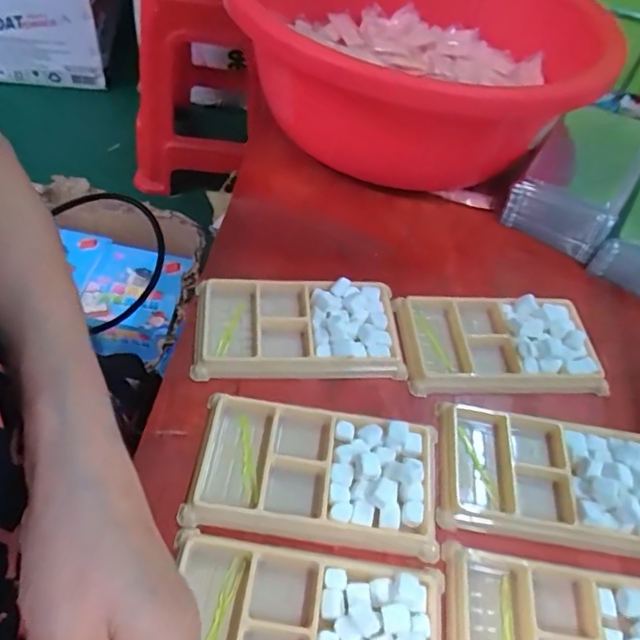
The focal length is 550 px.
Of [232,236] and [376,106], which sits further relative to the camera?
[232,236]

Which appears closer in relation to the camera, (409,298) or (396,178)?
(409,298)

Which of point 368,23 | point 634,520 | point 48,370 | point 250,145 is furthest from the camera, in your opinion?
point 250,145

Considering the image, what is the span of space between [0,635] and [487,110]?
384mm

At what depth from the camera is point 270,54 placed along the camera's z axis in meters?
0.41

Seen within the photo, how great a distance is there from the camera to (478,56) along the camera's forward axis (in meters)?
0.52

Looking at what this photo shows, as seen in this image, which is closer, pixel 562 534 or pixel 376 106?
pixel 562 534

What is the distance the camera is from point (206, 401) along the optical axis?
1.104 ft

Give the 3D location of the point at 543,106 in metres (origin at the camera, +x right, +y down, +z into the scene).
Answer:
(0.143, -0.136, 0.358)

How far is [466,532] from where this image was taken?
0.30 meters

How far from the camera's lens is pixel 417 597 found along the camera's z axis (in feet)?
0.87

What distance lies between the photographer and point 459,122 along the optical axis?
1.181 feet

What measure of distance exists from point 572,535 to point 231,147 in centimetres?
123.0

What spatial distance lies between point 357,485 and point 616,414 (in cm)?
18.7

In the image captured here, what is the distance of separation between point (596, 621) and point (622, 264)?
10.18 inches

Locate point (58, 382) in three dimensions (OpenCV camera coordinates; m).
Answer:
(-0.104, 0.025, 0.217)

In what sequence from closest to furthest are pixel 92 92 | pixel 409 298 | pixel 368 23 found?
pixel 409 298, pixel 368 23, pixel 92 92

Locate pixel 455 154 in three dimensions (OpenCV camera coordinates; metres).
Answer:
(0.095, -0.116, 0.394)

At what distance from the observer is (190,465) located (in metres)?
0.31

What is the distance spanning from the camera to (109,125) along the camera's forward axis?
1.64 meters

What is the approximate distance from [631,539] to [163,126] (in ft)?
4.38

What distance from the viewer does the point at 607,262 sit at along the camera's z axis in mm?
422

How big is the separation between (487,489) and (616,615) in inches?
3.34
